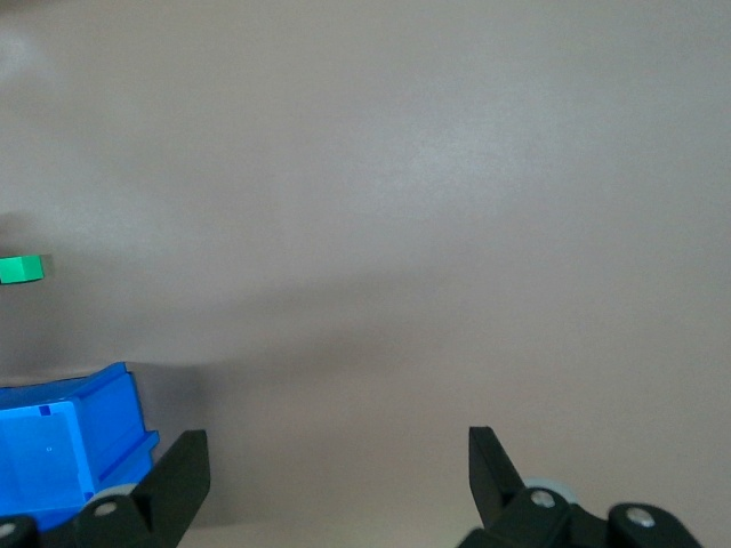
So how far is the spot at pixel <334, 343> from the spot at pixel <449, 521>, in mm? I get 330 mm.
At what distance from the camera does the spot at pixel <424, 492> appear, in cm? It's about 66.7 cm away.
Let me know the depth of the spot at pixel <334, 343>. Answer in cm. The camera is 64.2 cm from the spot at pixel <334, 343>.
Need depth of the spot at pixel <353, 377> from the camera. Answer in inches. The depth is 25.5 in.
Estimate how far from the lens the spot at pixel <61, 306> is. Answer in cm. Depth: 65.9 cm.
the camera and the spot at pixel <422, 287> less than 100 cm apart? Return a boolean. true
